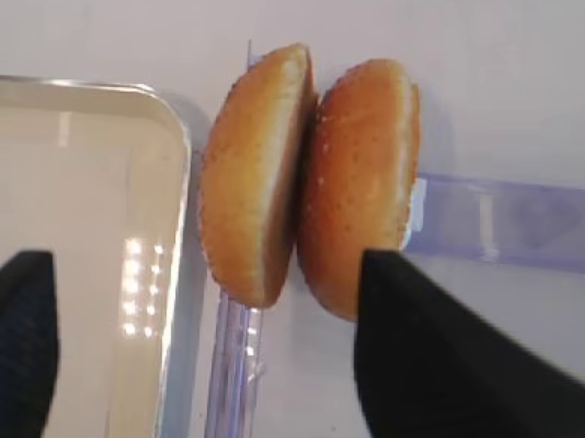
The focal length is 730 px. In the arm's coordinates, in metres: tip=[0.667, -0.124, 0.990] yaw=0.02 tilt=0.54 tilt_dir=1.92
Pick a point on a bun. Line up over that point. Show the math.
Bun: pixel (249, 170)
Going straight down, the gripper lands at: (272, 272)
Gap right in the picture ≈ -0.004 m
Gap up in the picture ≈ 0.031 m
Picture right, in the arm's axes = (cos(yaw), sin(yaw)) = (cos(0.02), sin(0.02)) = (1.000, 0.020)
Picture up, in the arm's axes = (-sin(yaw), cos(yaw)) = (-0.020, 1.000)
Move = gap right · picture right + gap up · picture up = -0.004 · (1.000, 0.020) + 0.031 · (-0.020, 1.000) = (-0.005, 0.031) m
New position = tip + move = (0.667, -0.124) + (-0.005, 0.031) = (0.662, -0.093) m
Distance to move = √((-0.005)² + 0.031²) = 0.031 m
Lined up before moving (within 0.02 m)? 0.031 ≥ 0.02, so no
